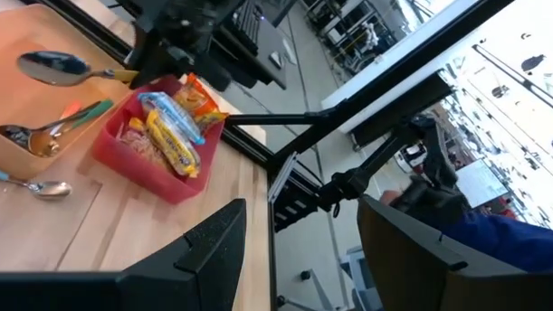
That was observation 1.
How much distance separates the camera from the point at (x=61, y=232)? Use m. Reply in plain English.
Relative to the camera, the point at (x=61, y=232) sits at a depth of 0.37m.
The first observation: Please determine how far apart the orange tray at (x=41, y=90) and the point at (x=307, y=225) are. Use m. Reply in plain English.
The actual distance between the orange tray at (x=41, y=90) and the point at (x=307, y=225) is close to 2.27m.
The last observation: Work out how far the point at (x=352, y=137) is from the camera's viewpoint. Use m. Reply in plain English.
In camera coordinates, the point at (x=352, y=137) has a depth of 5.27m.
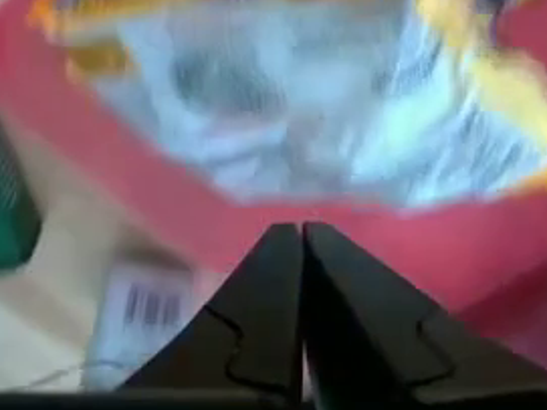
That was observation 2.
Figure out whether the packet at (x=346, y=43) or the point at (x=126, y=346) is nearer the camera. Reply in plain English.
Weighing the point at (x=126, y=346) against the packet at (x=346, y=43) for camera distance, the nearer is the packet at (x=346, y=43).
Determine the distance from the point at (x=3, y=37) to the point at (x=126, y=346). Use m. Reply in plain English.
The actual distance between the point at (x=3, y=37) and the point at (x=126, y=346) is close to 0.13m.
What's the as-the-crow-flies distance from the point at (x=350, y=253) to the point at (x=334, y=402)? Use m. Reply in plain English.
The point at (x=350, y=253) and the point at (x=334, y=402) are 0.02m apart.
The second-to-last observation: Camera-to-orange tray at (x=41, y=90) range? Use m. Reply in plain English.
Relative to the camera, the orange tray at (x=41, y=90) sits at a depth of 0.46m.
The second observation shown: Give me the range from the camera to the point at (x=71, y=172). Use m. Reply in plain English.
The point at (x=71, y=172) appears at a camera distance of 0.28m.
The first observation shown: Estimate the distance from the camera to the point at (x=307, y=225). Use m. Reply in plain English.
Relative to the camera, the point at (x=307, y=225) sits at a depth of 2.52m.
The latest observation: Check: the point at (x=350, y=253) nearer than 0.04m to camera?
No
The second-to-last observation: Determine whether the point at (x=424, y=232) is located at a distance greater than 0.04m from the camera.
Yes
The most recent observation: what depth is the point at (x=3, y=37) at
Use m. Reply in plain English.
Measured from the camera, the point at (x=3, y=37) is 0.24m away.
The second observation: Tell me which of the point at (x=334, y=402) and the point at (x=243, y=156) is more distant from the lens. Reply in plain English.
Comparing how far the point at (x=334, y=402) and the point at (x=243, y=156) are from the camera, the farther is the point at (x=243, y=156).
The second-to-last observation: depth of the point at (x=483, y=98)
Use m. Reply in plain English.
The picture puts the point at (x=483, y=98) at a depth of 4.09m.
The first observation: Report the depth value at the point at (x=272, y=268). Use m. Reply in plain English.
The point at (x=272, y=268) lies at roughly 0.63m from the camera.
